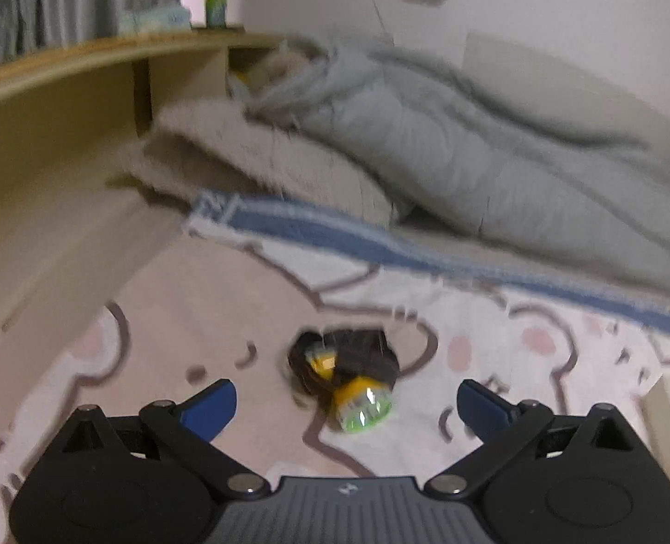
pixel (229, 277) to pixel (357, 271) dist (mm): 158
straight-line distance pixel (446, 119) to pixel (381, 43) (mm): 289
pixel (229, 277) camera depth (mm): 393
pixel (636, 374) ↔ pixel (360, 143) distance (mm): 512
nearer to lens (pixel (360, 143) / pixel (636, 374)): pixel (636, 374)
